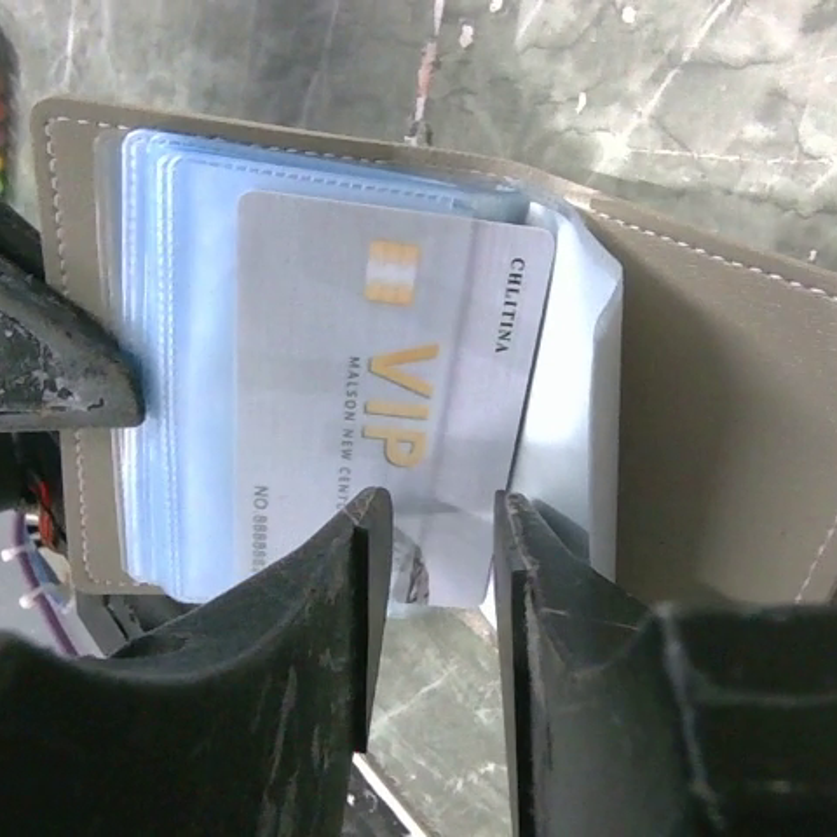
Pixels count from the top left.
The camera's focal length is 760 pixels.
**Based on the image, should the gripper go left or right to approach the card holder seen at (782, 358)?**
right

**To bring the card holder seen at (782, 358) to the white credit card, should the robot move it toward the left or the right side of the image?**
left

